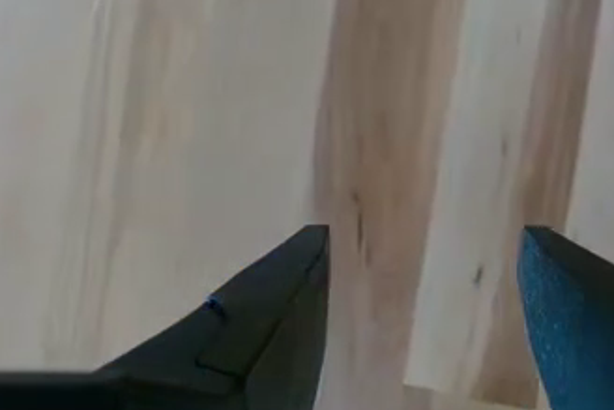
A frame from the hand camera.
Q1. I need the distance between the fingertips and the plank seen at (510, 148). Answer in centimetres. Leave out the unit.
A1. 10.1

